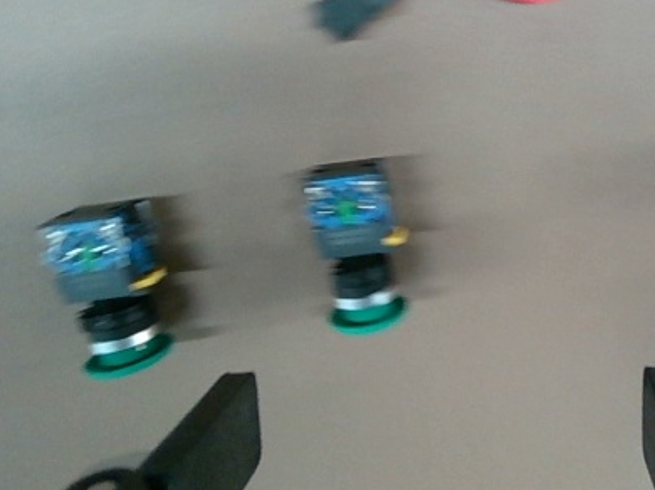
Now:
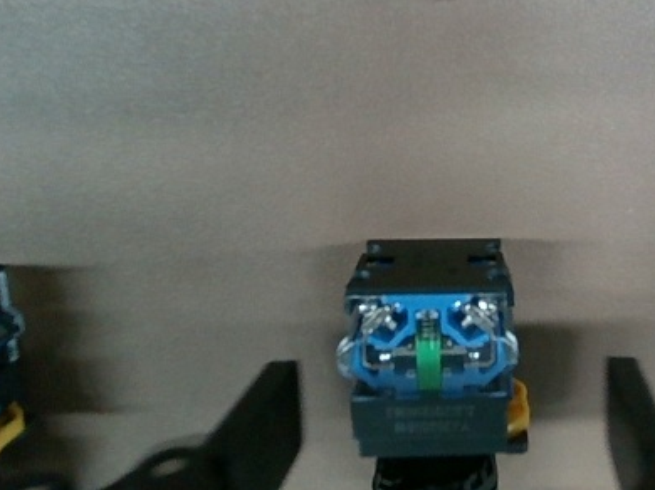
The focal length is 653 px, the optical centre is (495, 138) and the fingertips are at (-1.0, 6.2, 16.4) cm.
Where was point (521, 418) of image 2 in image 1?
[402, 237]
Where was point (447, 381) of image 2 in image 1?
[356, 219]
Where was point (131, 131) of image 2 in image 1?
[193, 123]
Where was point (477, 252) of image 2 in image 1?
[365, 162]
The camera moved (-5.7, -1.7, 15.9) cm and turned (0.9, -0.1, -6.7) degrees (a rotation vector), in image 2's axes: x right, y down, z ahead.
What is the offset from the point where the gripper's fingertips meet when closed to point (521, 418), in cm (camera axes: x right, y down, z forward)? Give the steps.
Match in image 1: (402, 237)
Lens distortion: small
Without the rotation = (402, 237) rotated by (-0.9, 0.1, 6.7) degrees = (391, 236)
Disparity in y = 236 - 418 = -182 px
Pixels from centre = 236 - 138 = 98 px
Depth = (focal length * move down - pixels from centre * move ahead) / disparity = (653 * (-1.7) - 98 * 15.9) / (-182) = (-1110.1 - 1558.2) / (-182) = -2668.3 / (-182) = 14.7 cm
Right of the camera = (x - centre x) * depth / focal length = (521 - 495) * 14.7 / 653 = 0.6 cm
Down from the camera = (y - centre y) * depth / focal length = (418 - 138) * 14.7 / 653 = 6.3 cm
Offset = (right, down, depth) - fingertips = (0.6, 6.3, 14.7) - (-1.0, 6.2, 16.4) = (1.6, 0.1, -1.7) cm
Between the fingers? yes
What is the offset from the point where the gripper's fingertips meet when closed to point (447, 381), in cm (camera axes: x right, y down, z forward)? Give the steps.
Match in image 1: (356, 219)
Lens distortion: small
Without the rotation = (356, 219) rotated by (-0.9, 0.1, 6.7) degrees = (348, 213)
Disparity in y = 213 - 381 = -168 px
Pixels from centre = 213 - 138 = 75 px
Depth = (focal length * move down - pixels from centre * move ahead) / disparity = (653 * (-1.7) - 75 * 15.9) / (-168) = (-1110.1 - 1192.5) / (-168) = -2302.6 / (-168) = 13.7 cm
Right of the camera = (x - centre x) * depth / focal length = (447 - 495) * 13.7 / 653 = -1.0 cm
Down from the camera = (y - centre y) * depth / focal length = (381 - 138) * 13.7 / 653 = 5.1 cm
Offset = (right, down, depth) - fingertips = (-1.0, 5.1, 13.7) - (-1.0, 6.2, 16.4) = (0.0, -1.1, -2.7) cm
Between the fingers? maybe
